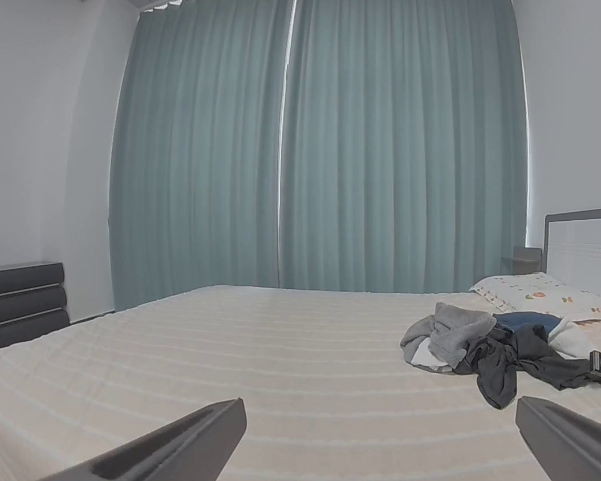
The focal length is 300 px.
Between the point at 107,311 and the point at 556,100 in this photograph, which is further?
the point at 107,311

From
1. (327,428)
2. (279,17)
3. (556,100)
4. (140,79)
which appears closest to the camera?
(327,428)

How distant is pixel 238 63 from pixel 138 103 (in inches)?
39.38

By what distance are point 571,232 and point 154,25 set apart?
365.4cm

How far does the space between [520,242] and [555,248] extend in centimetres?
46.8

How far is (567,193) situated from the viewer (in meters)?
1.098

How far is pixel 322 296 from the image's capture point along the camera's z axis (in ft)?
4.996

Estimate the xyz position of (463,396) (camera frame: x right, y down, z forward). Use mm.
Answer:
(305, 309, 470)

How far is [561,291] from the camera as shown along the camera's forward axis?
2.742ft

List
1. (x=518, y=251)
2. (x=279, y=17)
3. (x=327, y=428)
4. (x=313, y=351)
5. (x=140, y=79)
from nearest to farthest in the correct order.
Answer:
1. (x=327, y=428)
2. (x=313, y=351)
3. (x=518, y=251)
4. (x=279, y=17)
5. (x=140, y=79)

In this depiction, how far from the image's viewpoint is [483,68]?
1641mm

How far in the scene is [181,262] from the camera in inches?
91.38

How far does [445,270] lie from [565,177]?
37.05 inches

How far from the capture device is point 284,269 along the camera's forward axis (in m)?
2.076

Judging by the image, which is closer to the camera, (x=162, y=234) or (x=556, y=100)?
(x=556, y=100)

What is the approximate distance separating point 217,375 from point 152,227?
6.775 feet

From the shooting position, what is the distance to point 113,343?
82.7 centimetres

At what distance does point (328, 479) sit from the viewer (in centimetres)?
32.0

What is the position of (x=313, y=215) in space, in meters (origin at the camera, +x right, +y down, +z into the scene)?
(0.083, -0.166, 2.007)

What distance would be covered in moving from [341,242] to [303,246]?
260 millimetres

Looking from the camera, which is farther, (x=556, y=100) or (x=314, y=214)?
(x=314, y=214)

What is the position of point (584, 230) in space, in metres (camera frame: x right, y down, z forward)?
(1.241, -0.069, 0.925)

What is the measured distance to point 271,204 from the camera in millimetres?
2085
